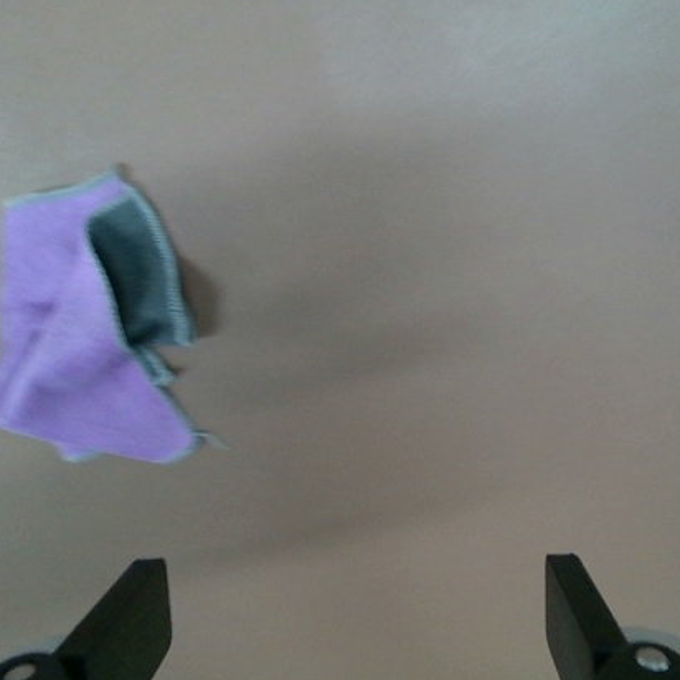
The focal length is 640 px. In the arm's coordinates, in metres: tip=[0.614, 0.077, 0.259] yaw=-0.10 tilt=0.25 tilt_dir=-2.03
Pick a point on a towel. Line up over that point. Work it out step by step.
Towel: at (91, 286)
Where the gripper would land: (415, 282)
Gap right in the image ≈ -0.201 m
Gap up in the image ≈ 0.005 m
Image right, in the arm's axes = (cos(yaw), sin(yaw)) = (cos(-0.10), sin(-0.10)) = (0.995, -0.100)
Image up, in the arm's axes = (-sin(yaw), cos(yaw)) = (0.100, 0.995)
Move = gap right * image right + gap up * image up = -0.201 * (0.995, -0.100) + 0.005 * (0.100, 0.995) = (-0.199, 0.025) m
Goal = tip + move = (0.614, 0.077) + (-0.199, 0.025) = (0.415, 0.102) m
Length of the move = sqrt((-0.199)^2 + 0.025^2) = 0.201 m
Already lined up (within 0.02 m)? 0.201 >= 0.02, so no
